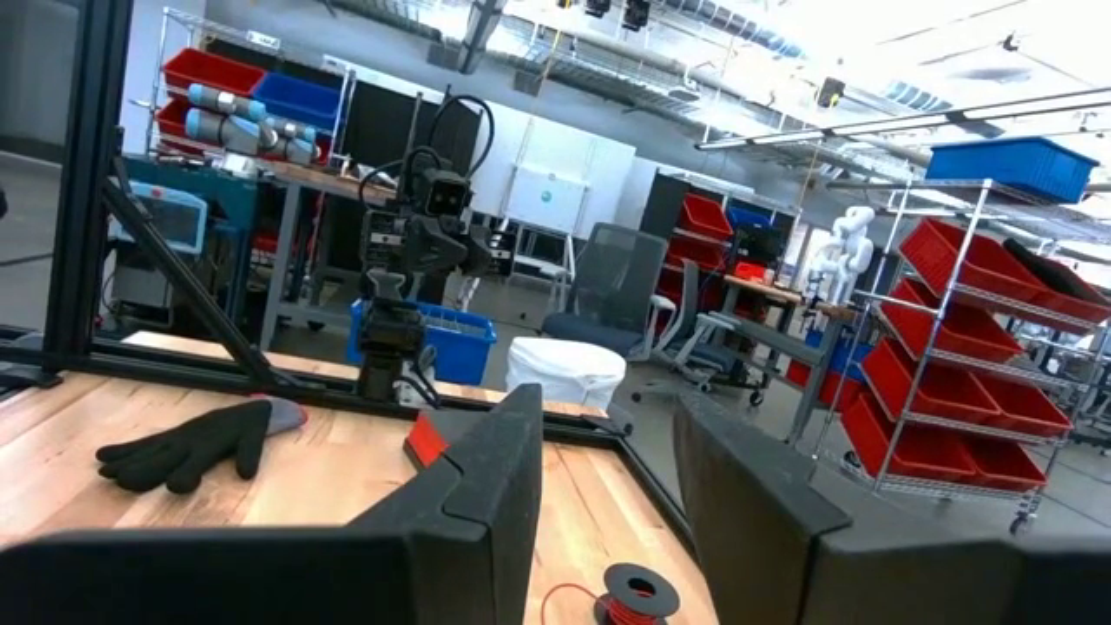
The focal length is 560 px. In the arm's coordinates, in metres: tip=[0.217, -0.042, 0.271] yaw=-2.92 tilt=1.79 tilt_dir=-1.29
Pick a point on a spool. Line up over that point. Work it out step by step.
Spool: pixel (643, 591)
Where the gripper would land: below the image
Error right in the image: about 0.122 m
Error up in the image: about 0.343 m
Image right, in the arm's axes = (cos(yaw), sin(yaw)) = (cos(-2.92), sin(-2.92)) = (-0.976, -0.220)
Image up, in the arm's axes = (-sin(yaw), cos(yaw)) = (0.220, -0.976)
Move = error right * image right + error up * image up = 0.122 * (-0.976, -0.220) + 0.343 * (0.220, -0.976) = (-0.044, -0.362) m
Goal = tip + move = (0.217, -0.042) + (-0.044, -0.362) = (0.173, -0.404) m
Distance to move = sqrt((-0.044)^2 + (-0.362)^2) = 0.365 m
Lined up already (within 0.02 m)? 0.365 >= 0.02, so no
